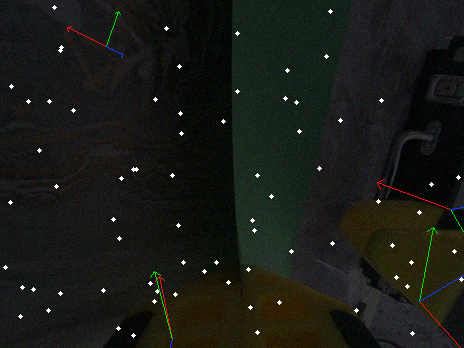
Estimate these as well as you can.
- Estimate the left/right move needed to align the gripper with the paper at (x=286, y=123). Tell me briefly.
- About 19mm to the right, I think.
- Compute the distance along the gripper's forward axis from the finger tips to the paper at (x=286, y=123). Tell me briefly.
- Around 48mm forward.
